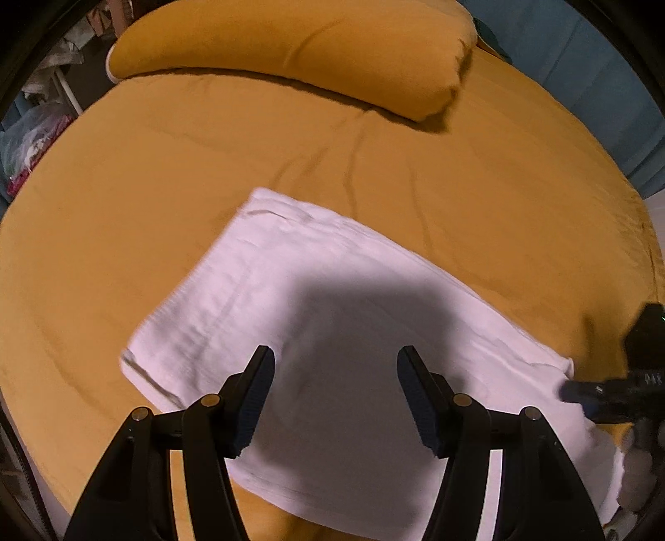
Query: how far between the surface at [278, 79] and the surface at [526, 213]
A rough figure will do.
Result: 20 in
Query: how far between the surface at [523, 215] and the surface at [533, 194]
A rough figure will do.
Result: 3 in
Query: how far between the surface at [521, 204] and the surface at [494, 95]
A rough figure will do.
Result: 18 in
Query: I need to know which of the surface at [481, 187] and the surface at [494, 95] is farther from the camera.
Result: the surface at [494, 95]
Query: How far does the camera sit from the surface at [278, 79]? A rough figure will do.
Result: 15 in
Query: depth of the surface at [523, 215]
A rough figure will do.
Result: 12 in
